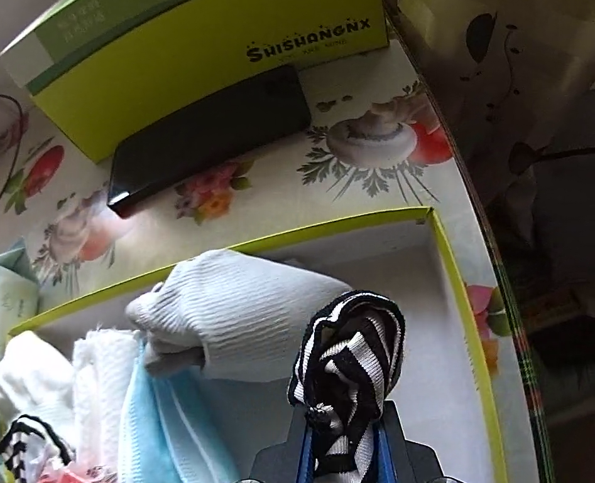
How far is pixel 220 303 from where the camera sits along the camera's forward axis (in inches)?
5.65

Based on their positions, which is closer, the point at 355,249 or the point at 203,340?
the point at 203,340

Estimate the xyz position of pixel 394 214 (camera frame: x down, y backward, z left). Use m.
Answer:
(-0.012, -0.168, -0.043)

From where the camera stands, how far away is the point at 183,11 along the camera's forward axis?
227mm

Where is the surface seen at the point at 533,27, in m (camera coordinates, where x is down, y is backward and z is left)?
(-0.181, -0.230, -0.174)

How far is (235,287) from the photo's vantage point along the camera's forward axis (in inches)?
5.97

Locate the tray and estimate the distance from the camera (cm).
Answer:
[474, 340], 13.4 cm

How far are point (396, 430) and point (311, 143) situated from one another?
0.195 m

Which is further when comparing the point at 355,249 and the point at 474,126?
the point at 474,126

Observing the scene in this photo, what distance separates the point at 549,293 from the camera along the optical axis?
0.412 m

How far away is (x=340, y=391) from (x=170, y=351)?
85mm

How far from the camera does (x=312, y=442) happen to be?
0.094m

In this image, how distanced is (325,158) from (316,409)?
17.2cm

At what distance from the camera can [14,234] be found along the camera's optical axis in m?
0.326

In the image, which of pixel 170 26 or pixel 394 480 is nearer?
pixel 394 480

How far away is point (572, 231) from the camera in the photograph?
1.138 feet

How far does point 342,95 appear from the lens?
26.6 centimetres

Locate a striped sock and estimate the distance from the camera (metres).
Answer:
(351, 364), 0.099 metres

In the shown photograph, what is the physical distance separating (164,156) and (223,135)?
0.050 m
